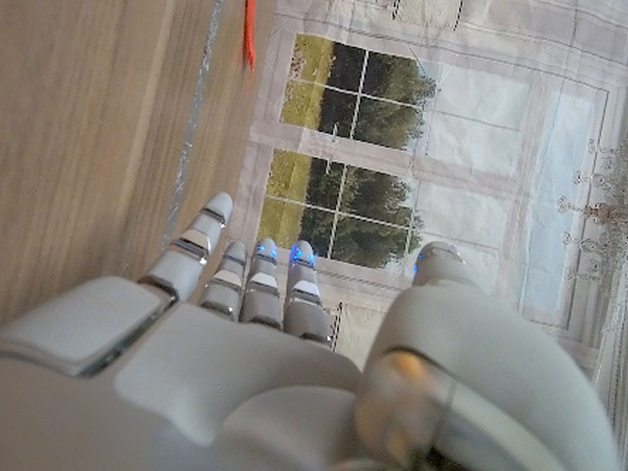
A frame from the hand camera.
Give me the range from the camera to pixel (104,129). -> Around 153 millimetres.
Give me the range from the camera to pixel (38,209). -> Around 120 millimetres.
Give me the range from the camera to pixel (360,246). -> Around 540 millimetres.
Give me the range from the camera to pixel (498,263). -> Around 562 millimetres.
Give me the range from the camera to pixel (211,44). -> Around 279 millimetres.
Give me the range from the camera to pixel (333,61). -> Around 557 millimetres.
